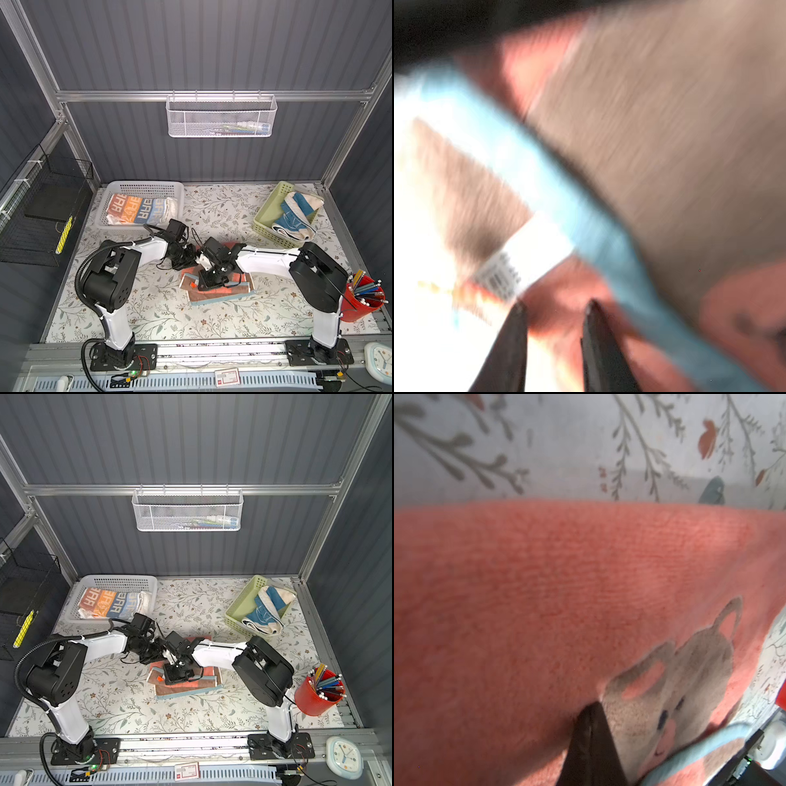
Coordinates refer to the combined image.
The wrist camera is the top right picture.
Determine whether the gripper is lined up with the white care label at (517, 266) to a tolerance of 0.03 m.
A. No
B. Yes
B

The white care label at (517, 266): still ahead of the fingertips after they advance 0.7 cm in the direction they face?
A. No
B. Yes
B

